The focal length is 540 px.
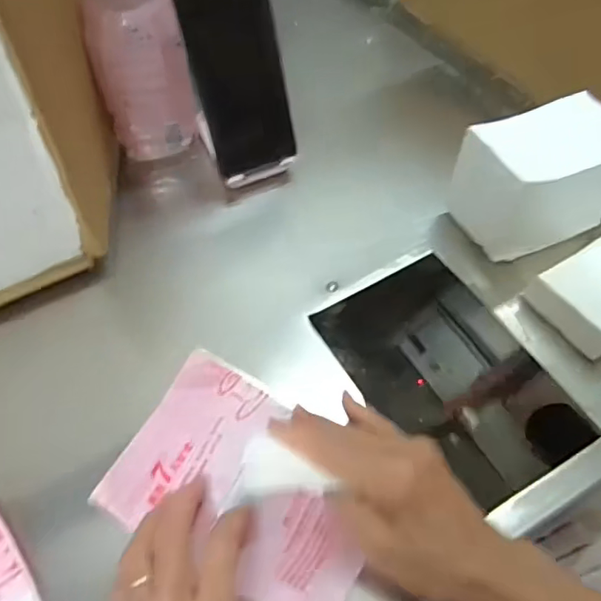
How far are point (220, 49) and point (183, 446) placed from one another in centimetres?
30.8

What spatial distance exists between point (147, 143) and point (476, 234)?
30.6 cm

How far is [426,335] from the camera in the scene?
0.581 m

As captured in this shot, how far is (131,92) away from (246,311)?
0.775ft

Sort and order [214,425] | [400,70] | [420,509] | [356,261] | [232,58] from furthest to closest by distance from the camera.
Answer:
[400,70] > [356,261] > [232,58] > [214,425] > [420,509]

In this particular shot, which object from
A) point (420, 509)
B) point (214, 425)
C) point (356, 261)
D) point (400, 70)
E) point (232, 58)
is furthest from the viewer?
point (400, 70)

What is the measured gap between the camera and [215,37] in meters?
0.412

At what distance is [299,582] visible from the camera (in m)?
0.315

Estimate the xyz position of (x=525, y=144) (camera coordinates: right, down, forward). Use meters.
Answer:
(0.160, -0.112, 0.387)

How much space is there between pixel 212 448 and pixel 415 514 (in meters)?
0.140

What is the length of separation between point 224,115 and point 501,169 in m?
0.228

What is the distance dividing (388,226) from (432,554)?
11.99 inches

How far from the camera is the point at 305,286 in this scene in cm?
54.7

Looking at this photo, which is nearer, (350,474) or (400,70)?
(350,474)

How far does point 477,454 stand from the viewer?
54.2 cm

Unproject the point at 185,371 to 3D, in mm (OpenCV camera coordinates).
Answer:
(-82, 49, 378)

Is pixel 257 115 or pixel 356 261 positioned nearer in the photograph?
pixel 257 115

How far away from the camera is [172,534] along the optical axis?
0.302 metres

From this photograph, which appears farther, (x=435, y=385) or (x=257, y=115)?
(x=435, y=385)

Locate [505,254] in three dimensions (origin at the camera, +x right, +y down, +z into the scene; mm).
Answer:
(166, -38, 449)

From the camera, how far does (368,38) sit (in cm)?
61.6

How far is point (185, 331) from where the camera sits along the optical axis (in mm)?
527

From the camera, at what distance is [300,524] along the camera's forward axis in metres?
0.343
